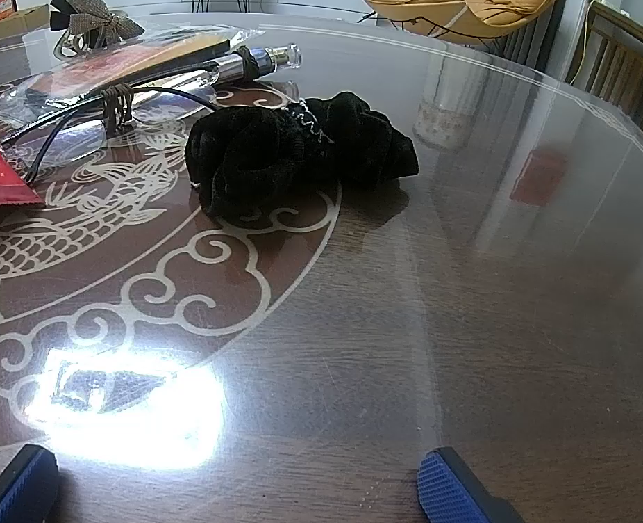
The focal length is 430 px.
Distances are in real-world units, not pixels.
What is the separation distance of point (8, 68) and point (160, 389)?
1.308 feet

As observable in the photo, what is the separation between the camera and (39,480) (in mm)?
77

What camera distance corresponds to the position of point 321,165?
178 millimetres

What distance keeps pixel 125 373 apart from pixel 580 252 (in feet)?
0.75

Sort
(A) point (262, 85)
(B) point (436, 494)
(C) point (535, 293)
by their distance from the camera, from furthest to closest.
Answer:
1. (A) point (262, 85)
2. (C) point (535, 293)
3. (B) point (436, 494)

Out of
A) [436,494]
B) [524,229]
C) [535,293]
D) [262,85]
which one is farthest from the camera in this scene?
[262,85]

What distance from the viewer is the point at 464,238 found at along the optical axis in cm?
19.2

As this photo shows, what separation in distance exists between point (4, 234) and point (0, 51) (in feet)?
1.31

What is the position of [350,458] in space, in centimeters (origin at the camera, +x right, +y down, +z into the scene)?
(1.0, 5.5, 11.3)

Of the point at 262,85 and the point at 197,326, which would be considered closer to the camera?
the point at 197,326

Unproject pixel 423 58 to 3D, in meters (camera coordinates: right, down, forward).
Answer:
(0.113, -0.209, 0.400)

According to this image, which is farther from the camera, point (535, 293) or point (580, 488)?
point (535, 293)

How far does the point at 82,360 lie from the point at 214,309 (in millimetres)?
48

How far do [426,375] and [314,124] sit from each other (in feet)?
0.36

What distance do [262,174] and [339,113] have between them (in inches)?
1.80

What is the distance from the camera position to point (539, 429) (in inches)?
5.06

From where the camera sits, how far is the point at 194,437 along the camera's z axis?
109mm

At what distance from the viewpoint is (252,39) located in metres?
0.37

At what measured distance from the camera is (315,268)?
16.2 centimetres

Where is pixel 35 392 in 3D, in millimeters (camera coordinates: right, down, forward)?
(-88, 39, 107)

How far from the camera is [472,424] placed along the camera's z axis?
126 mm

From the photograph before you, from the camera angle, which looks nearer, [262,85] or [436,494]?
[436,494]

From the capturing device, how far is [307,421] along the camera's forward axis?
11.8cm
